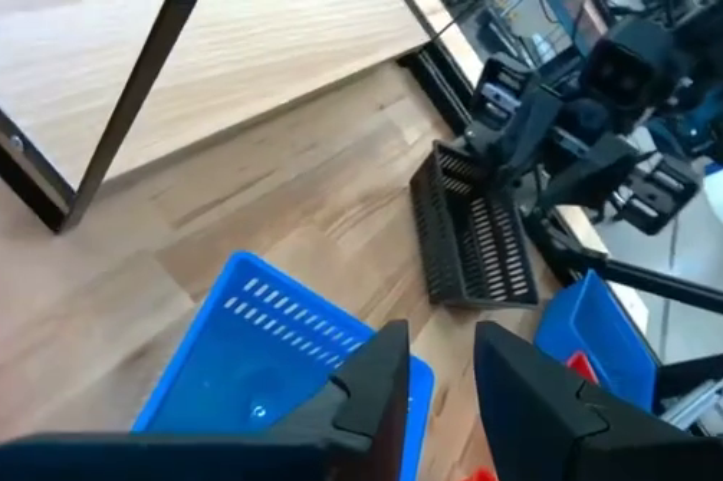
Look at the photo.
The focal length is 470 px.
tcp to the black basket at x=476, y=251 along the approach axis, how far
(Unit: millimeters) 376
How far ahead, along the approach direction, is the blue basket at x=255, y=358 from the gripper fingers? (Unit: millimeters) 161
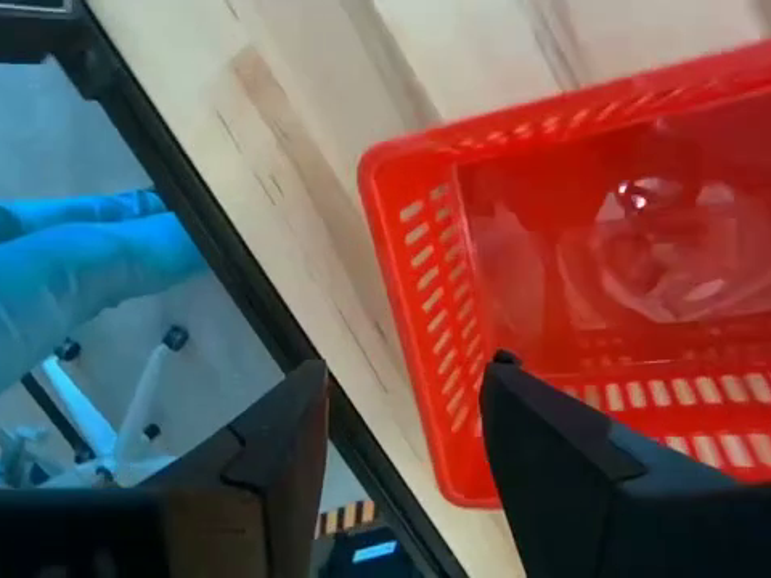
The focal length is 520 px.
tcp to the loose red basket at x=606, y=275 along the approach axis, how far
(Unit: millimeters) 75
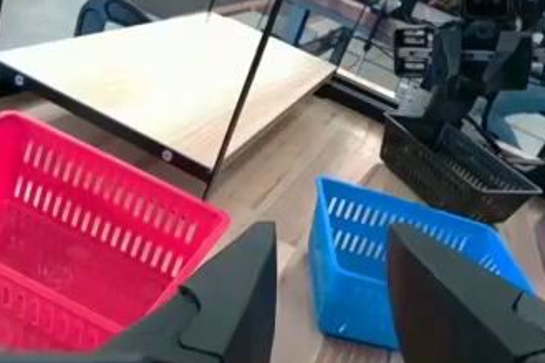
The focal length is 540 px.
tcp to the red basket at x=25, y=217 along the approach axis, how far
(Unit: millimeters) 201
